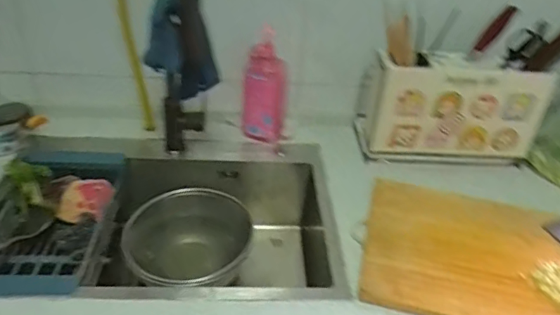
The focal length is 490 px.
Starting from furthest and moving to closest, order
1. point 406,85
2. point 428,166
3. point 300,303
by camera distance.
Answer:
point 428,166 → point 406,85 → point 300,303

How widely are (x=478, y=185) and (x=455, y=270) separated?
0.349 m

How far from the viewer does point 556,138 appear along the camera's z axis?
43.01 inches

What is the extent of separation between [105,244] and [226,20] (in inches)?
17.98

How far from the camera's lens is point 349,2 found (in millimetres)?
1090

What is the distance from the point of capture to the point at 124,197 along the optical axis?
1017 millimetres

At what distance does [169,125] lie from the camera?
1.066 meters

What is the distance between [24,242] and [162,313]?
345 millimetres

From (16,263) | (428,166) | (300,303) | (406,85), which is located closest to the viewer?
(300,303)

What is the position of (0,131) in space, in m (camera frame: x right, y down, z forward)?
(-0.554, -0.051, 0.975)

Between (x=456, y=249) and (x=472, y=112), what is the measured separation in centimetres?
29.8

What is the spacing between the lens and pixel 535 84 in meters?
0.982

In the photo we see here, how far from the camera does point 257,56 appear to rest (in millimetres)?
1057

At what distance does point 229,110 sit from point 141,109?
20.4cm

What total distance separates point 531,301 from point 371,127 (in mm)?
445

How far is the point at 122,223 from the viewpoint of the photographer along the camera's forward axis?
1.026 meters

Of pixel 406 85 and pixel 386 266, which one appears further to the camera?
pixel 406 85

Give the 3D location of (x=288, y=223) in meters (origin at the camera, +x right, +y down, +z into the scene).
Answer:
(0.019, 0.160, 1.186)

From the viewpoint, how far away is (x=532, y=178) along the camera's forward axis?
3.597 feet

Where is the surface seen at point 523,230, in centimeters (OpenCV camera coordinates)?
(44.8, 13.5, 90.5)

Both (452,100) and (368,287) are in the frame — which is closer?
(368,287)

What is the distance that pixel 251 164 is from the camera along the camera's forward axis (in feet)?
3.636

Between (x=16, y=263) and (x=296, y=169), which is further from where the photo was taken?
(x=296, y=169)
